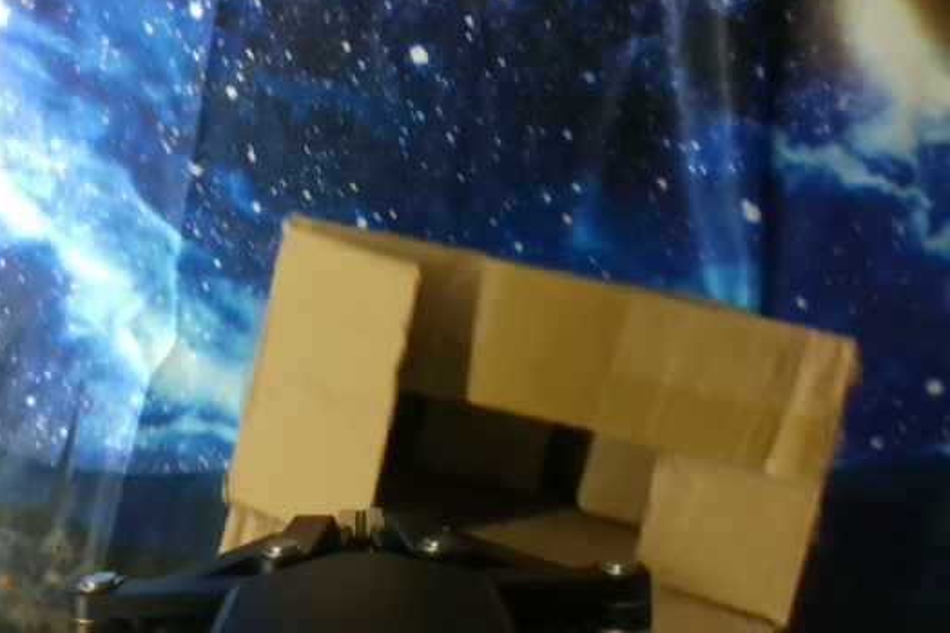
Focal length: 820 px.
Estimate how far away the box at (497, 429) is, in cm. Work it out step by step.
True span ≈ 20.7 cm
Endpoints: (250, 379), (818, 496)
Span in pixels = sqrt((818 - 250)^2 + (496 - 379)^2) = 580 px
Depth = focal length * true span / span in pixels = 820 * 20.7 / 580 = 29.3 cm
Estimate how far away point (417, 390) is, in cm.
30.1
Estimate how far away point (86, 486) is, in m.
0.443
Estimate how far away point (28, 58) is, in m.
0.422
